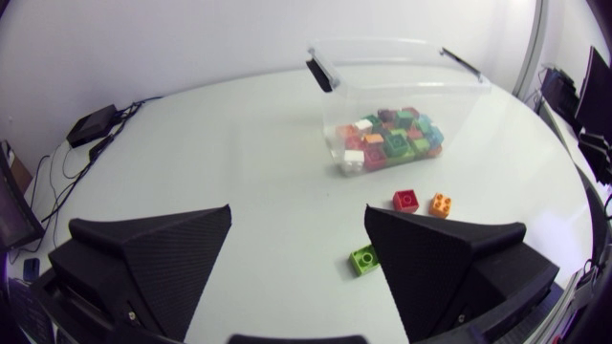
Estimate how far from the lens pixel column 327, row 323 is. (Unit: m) 0.200 m
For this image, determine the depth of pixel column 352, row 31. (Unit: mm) 586 mm
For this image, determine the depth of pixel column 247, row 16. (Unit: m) 0.511 m
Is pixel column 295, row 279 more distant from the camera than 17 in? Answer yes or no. No
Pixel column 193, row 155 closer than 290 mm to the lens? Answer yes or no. No
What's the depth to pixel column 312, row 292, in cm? 23.0 cm
